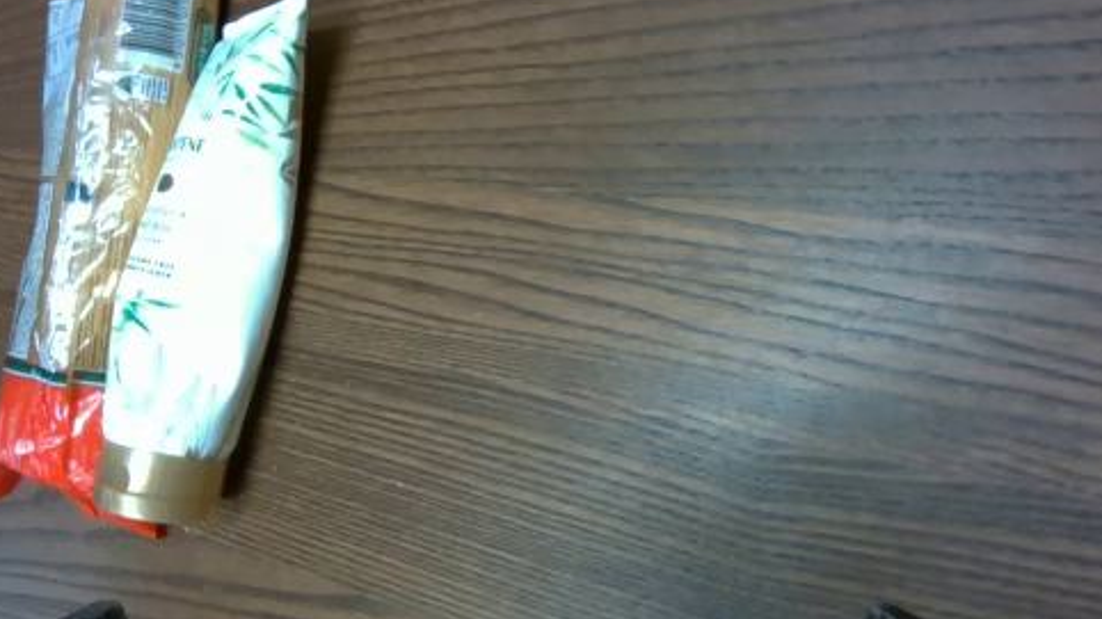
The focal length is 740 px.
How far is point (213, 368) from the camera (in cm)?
28.7
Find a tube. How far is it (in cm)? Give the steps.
Pixel: (209, 250)
Edge pixels: (141, 519), (269, 7)
Size in pixels = sqrt((269 - 141)^2 + (519 - 7)^2) = 528 px
Physical size ≈ 20.4 cm
Distance = focal length * physical size / size in pixels = 740 * 20.4 / 528 = 28.6 cm
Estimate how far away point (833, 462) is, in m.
0.23
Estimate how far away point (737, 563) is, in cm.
23.6
